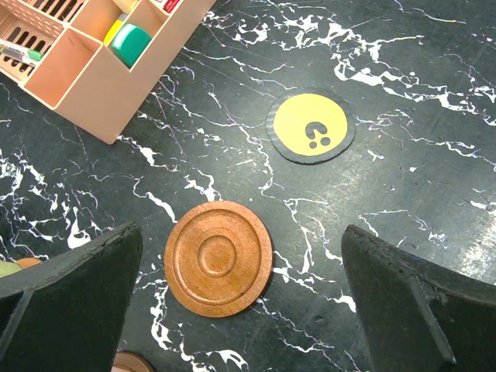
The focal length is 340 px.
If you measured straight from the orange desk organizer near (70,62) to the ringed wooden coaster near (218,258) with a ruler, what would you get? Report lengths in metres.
They're about 0.276 m apart.

